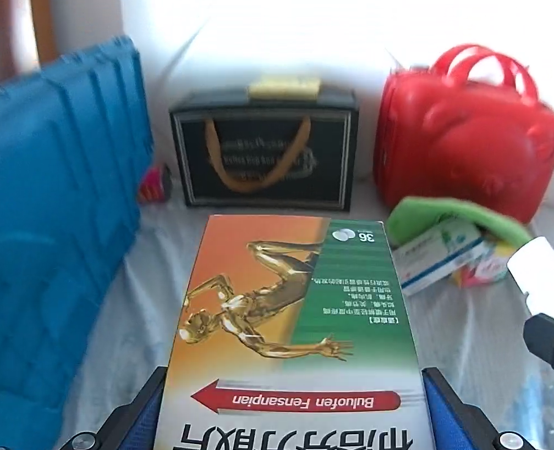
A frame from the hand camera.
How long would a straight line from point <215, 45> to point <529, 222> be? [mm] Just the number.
645
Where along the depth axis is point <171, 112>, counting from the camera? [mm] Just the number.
473
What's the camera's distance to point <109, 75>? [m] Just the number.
0.320
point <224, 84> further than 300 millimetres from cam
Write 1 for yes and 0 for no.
1
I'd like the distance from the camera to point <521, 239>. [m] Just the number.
0.328
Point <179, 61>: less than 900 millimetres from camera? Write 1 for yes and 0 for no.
1
